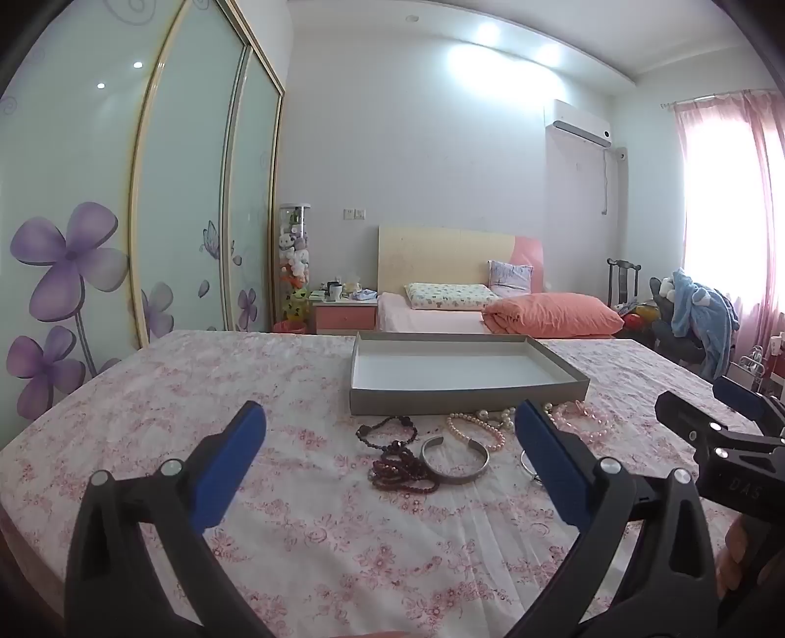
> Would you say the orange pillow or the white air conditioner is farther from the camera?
the white air conditioner
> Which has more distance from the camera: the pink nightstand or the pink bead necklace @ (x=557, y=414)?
the pink nightstand
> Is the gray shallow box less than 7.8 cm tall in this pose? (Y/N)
Y
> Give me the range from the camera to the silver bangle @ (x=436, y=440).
28.5 cm
